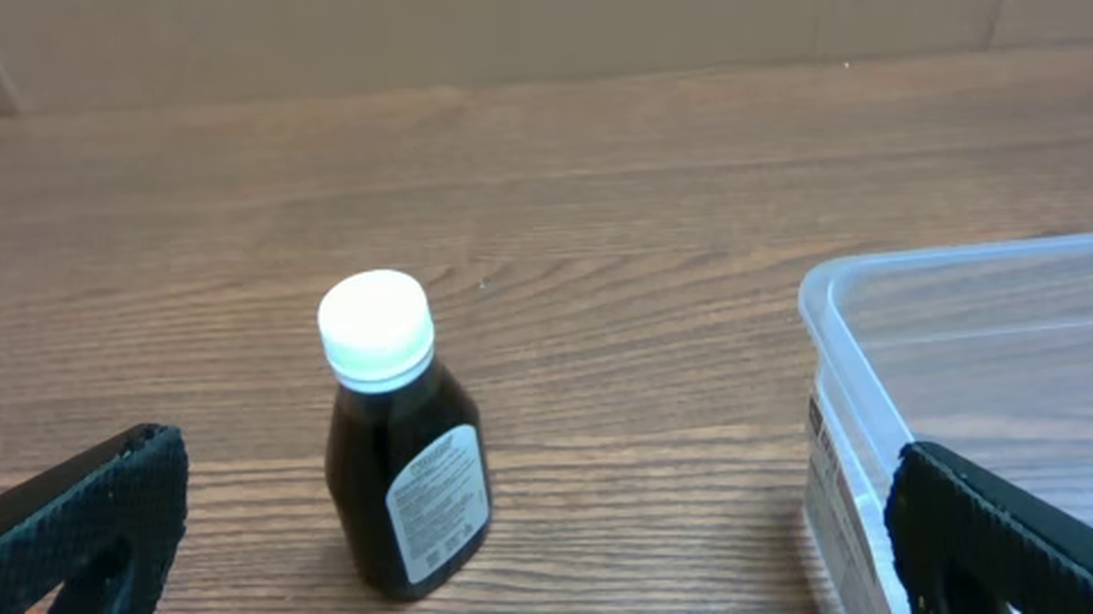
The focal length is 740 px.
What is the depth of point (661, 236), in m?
0.408
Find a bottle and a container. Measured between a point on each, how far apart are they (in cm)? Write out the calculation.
Bottle: at (404, 447), depth ≈ 20.8 cm
Container: at (1055, 354), depth ≈ 24.8 cm
Gap across the image ≈ 21.5 cm
Depth gap = 24.8 - 20.8 = 4.0 cm
Straight-line distance = √(gap across the image² + depth gap²) = √(21.5² + 4.0²) = 21.9 cm
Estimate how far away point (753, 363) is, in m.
0.322
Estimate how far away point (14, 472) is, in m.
0.297
